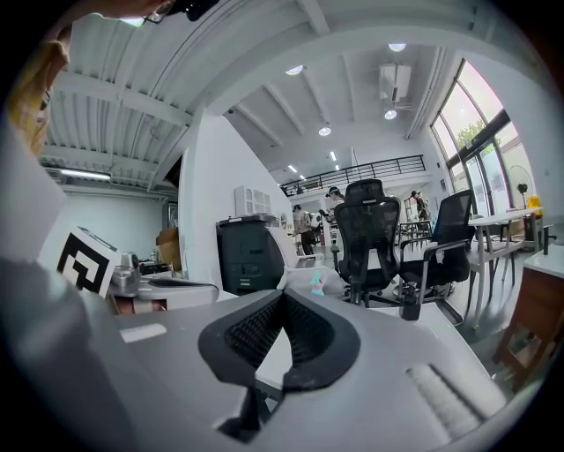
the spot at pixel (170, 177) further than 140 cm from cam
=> yes
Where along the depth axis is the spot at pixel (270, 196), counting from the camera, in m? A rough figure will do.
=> I'd estimate 3.76 m.
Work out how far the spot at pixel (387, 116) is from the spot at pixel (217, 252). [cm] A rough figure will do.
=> Roughly 635 cm.
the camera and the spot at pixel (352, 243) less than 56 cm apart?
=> no
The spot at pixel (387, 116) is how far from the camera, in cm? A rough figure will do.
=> Roughly 324 cm.
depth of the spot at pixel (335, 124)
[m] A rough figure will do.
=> Roughly 4.85 m.
